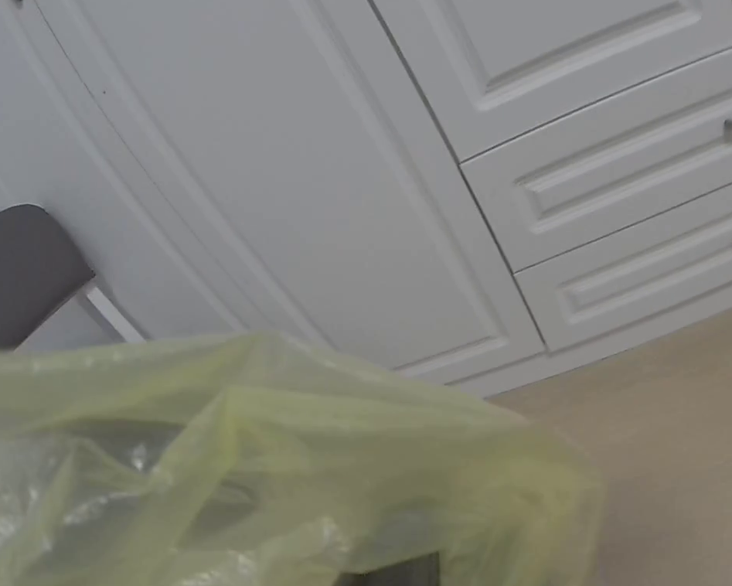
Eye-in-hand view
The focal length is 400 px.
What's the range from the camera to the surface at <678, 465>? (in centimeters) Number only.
42.8
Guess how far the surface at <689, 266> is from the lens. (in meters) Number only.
0.486
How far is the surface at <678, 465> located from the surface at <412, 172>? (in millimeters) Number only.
547
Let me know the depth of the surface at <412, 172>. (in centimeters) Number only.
48.6
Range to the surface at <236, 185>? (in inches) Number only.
21.3
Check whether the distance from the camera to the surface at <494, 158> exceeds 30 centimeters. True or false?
true
